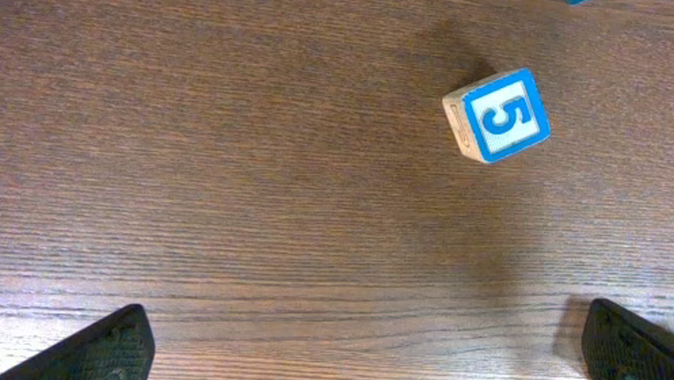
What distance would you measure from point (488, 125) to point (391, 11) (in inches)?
2.69

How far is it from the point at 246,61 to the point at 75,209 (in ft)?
0.331

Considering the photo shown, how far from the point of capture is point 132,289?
212 mm

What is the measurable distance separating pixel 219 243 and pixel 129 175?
49 millimetres

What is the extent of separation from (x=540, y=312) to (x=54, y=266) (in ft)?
0.762

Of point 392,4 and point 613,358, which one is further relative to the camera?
point 392,4

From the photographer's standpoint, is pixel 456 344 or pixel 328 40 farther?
pixel 456 344

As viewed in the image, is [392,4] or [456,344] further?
[456,344]

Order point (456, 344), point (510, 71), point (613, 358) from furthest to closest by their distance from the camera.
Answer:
1. point (456, 344)
2. point (510, 71)
3. point (613, 358)

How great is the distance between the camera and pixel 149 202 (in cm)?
20.5

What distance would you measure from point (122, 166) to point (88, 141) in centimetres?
1.7

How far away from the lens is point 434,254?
212mm

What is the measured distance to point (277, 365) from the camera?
0.723ft

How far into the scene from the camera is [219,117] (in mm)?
199

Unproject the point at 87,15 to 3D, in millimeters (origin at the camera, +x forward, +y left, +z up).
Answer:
(191, 105, 74)

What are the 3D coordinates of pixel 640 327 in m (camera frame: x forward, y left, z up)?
(0.078, -0.057, -0.026)

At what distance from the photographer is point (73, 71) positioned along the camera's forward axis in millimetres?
195

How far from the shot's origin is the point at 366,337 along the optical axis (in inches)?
8.60

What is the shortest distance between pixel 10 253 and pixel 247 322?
0.109 metres

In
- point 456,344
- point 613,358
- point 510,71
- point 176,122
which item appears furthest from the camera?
point 456,344

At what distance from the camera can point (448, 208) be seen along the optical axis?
20.8 centimetres

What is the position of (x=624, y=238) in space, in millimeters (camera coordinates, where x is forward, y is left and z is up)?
(212, -145, -24)

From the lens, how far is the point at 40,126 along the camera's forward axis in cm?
19.9
